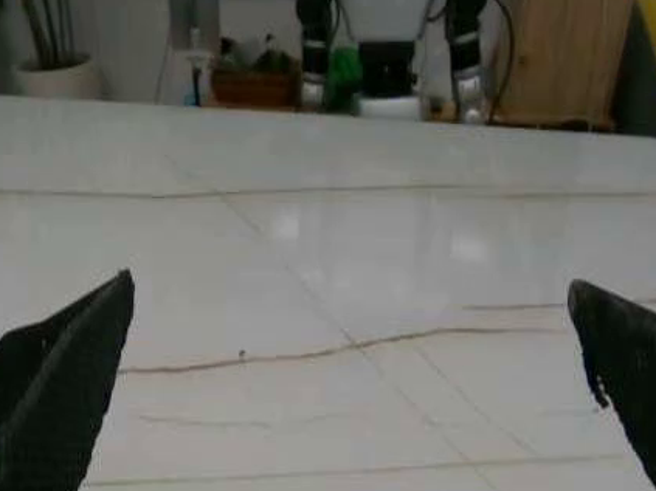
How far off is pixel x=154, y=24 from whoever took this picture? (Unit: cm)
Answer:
258.0 cm
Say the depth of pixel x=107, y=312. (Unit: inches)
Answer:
4.0 in
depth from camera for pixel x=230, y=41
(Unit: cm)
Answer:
233.0 cm
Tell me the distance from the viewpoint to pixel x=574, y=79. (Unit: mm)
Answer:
2115 mm
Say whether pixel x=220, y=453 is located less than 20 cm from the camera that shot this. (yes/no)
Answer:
no
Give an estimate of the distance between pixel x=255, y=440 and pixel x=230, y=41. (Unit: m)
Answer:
2.162 m
